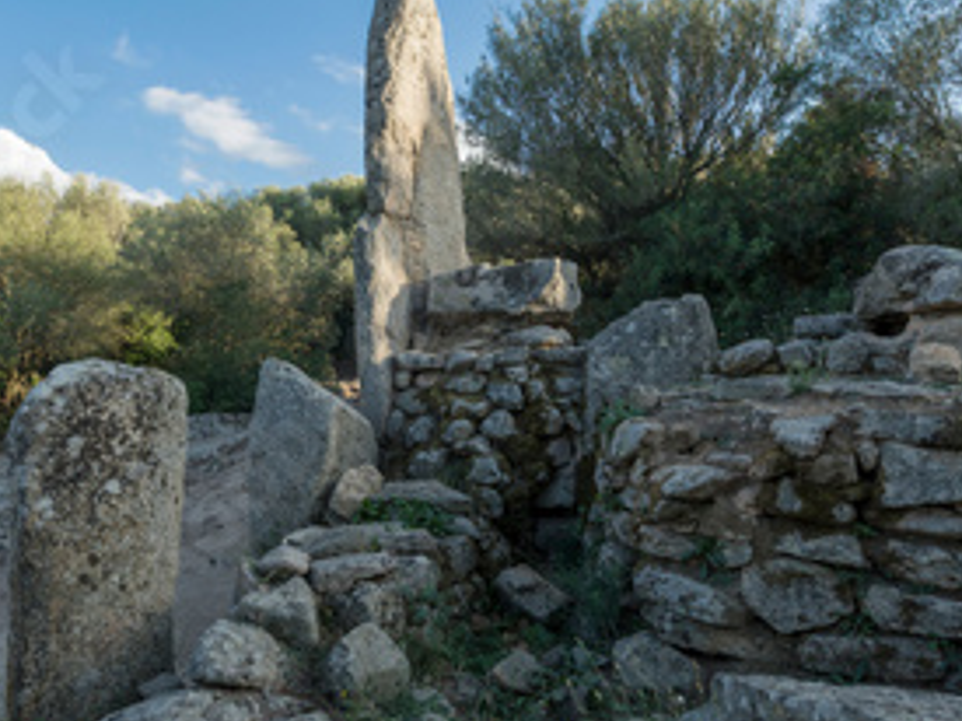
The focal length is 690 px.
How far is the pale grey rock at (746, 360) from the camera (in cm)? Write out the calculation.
Endpoints: (716, 367), (776, 348)
Physical size ≈ 39.4 cm
Size in pixels = √((776 - 716)² + (367 - 348)²) = 63 px
Distance = focal length × physical size / size in pixels = 690 × 39.4 / 63 = 431.5 cm
